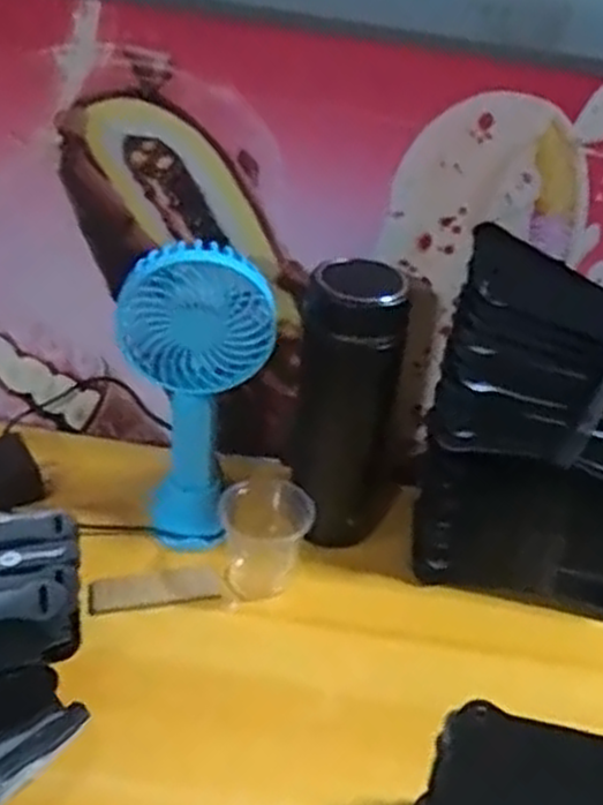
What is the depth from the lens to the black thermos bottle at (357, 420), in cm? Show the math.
Edge pixels: (358, 258), (338, 546)
True size across the view ≈ 20.5 cm
Apparent size = √((358 - 338)² + (546 - 258)²) = 289 px
Focal length ≈ 890 px
Depth = focal length · true size / apparent size = 890 · 20.5 / 289 = 63.1 cm
